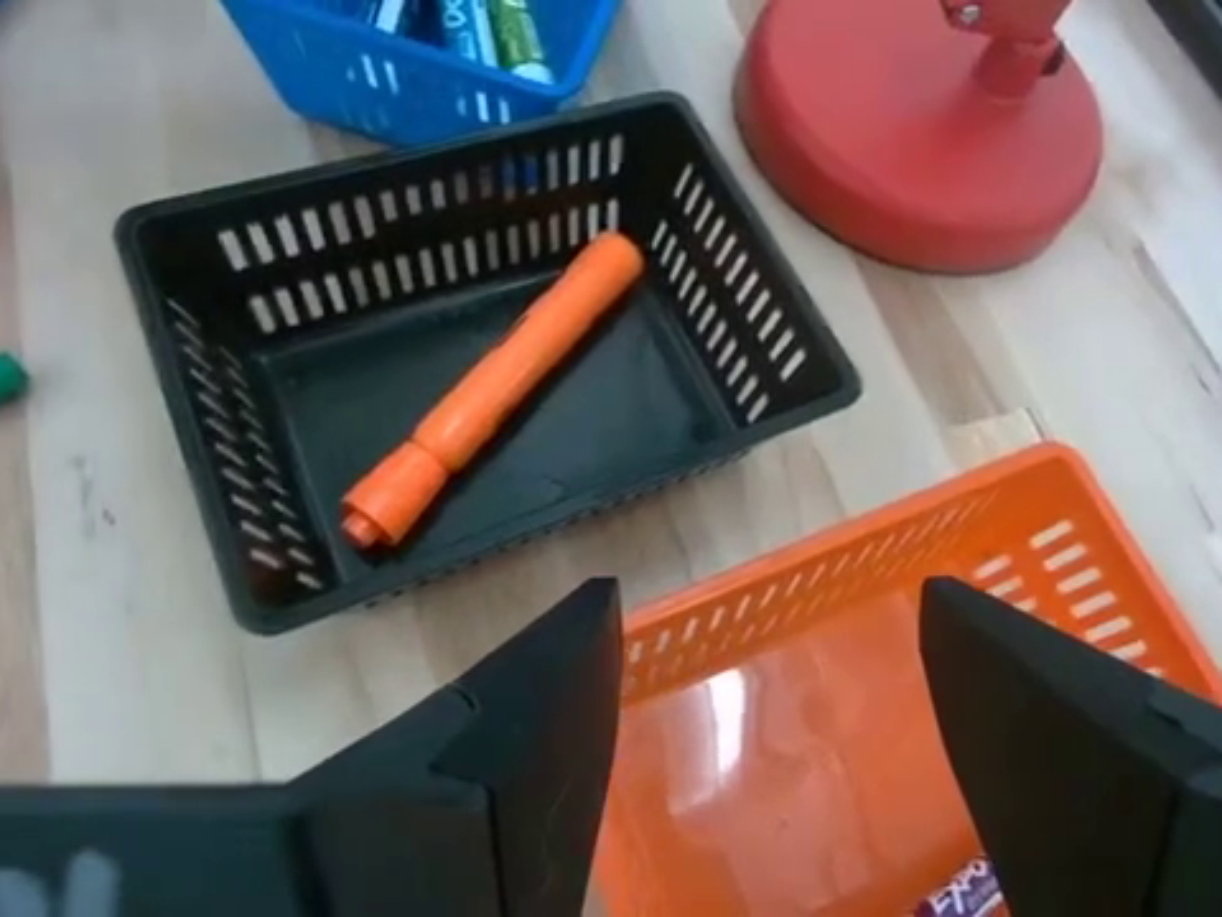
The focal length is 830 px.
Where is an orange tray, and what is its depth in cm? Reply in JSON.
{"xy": [894, 689], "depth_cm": 23.8}
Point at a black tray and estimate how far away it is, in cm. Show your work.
Pixel: (220, 306)
Endpoints: (176, 430), (773, 240)
Size in the image = √((773 − 176)² + (430 − 240)²) = 627 px
Physical size ≈ 15.3 cm
Depth = focal length × physical size ÷ size in the image = 830 × 15.3 ÷ 627 = 20.3 cm
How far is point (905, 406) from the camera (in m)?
0.281
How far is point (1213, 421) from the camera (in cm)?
30.6
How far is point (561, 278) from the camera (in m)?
0.255
